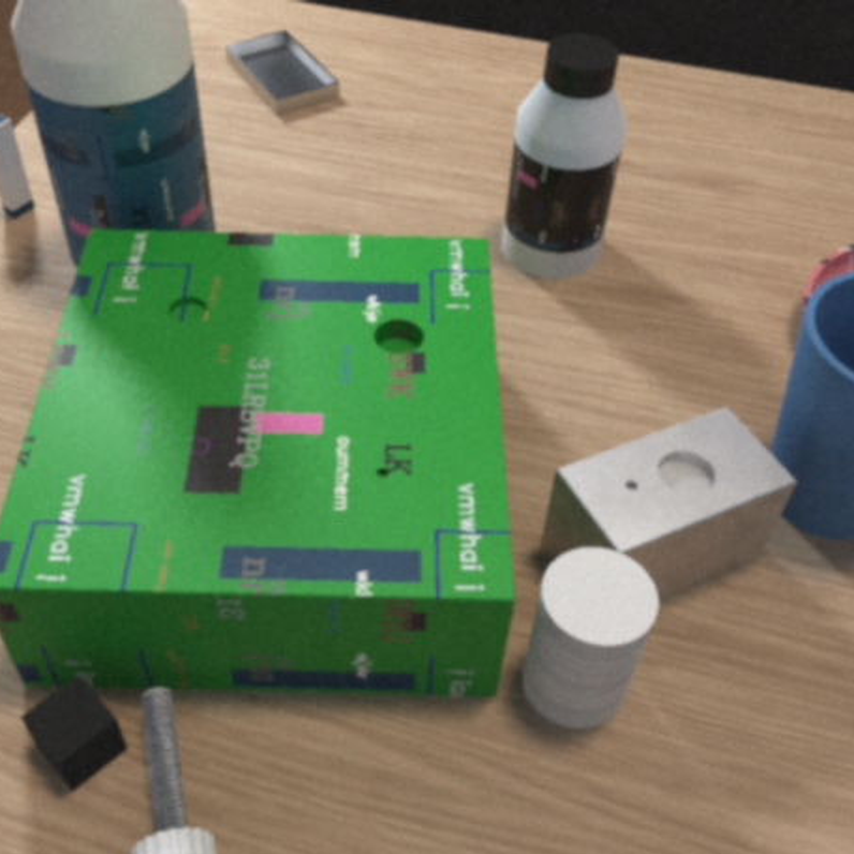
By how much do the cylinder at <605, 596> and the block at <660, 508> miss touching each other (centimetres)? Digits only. 0.5
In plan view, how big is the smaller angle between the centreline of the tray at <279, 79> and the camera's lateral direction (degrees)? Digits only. 58
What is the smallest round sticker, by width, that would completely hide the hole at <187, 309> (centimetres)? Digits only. 1.4
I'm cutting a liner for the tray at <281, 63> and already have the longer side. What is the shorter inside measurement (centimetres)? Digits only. 3.6
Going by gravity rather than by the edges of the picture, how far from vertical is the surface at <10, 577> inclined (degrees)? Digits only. 89
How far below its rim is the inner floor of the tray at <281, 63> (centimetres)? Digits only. 0.8
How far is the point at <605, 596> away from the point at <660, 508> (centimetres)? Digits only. 4.7
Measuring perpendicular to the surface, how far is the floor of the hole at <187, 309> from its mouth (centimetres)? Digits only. 0.4
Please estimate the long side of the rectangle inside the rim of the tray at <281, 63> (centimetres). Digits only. 6.4
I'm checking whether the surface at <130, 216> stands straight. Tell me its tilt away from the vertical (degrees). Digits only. 0
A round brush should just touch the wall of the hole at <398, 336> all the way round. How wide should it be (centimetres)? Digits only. 1.8
